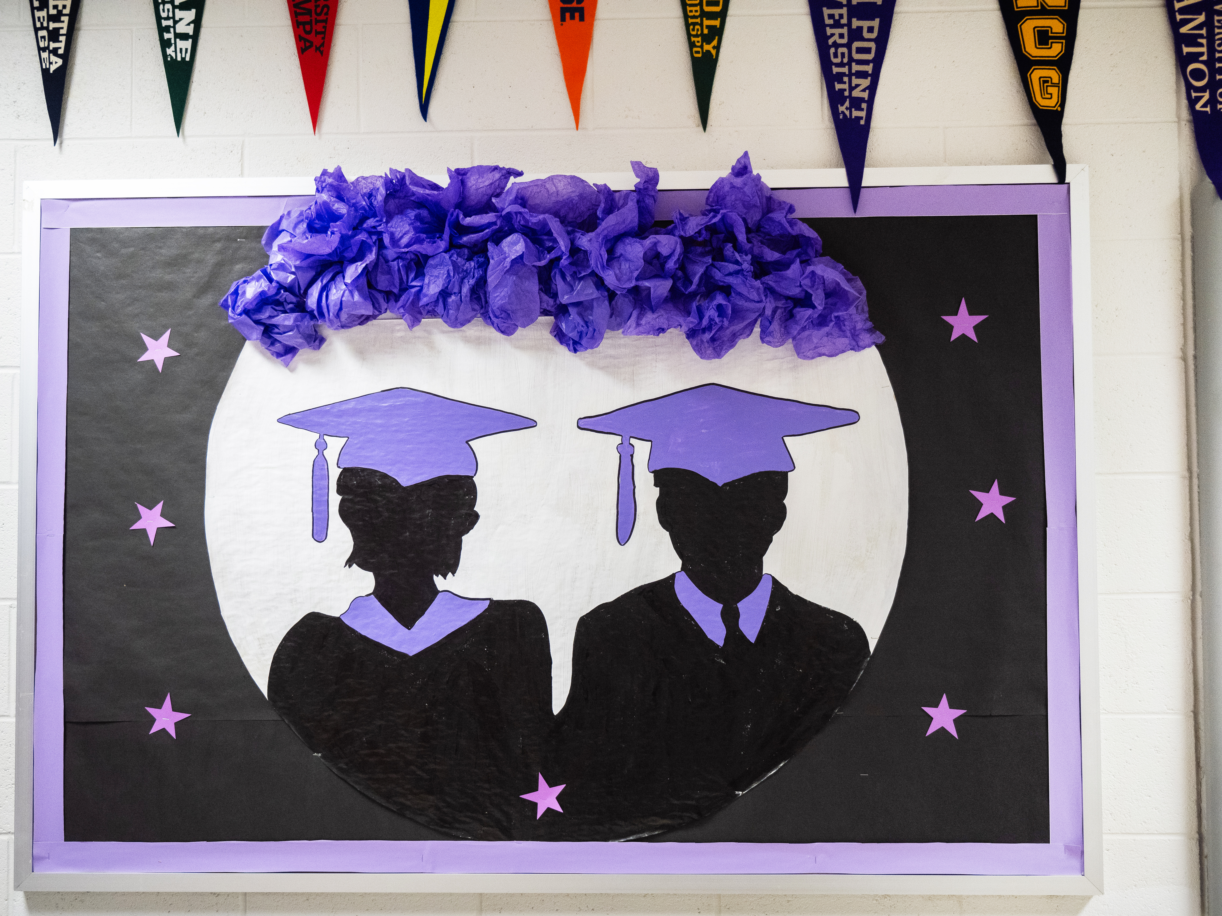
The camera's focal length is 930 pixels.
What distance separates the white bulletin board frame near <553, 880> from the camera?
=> 1.57 metres
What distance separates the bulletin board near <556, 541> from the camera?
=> 1.60 metres
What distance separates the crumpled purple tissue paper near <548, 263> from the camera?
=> 1.53 metres
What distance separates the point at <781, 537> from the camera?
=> 1.59 metres
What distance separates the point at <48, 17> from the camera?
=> 1.67 metres
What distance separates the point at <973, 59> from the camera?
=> 1.64 metres
